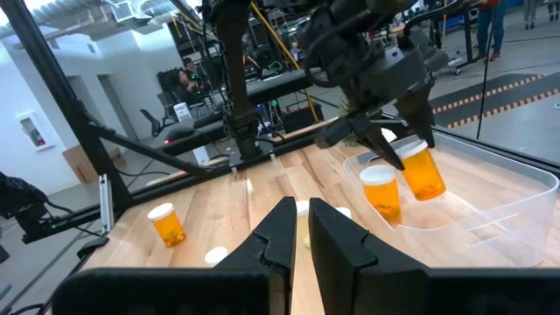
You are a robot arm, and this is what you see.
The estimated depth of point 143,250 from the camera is 20.3 in.
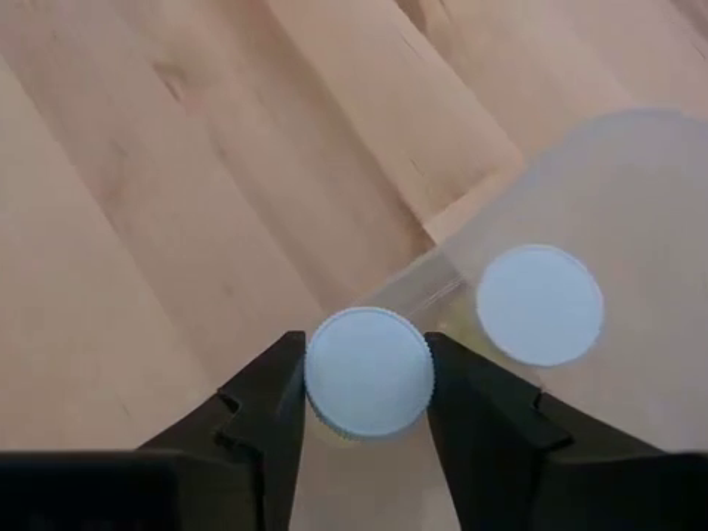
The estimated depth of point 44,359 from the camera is 6.4 in.
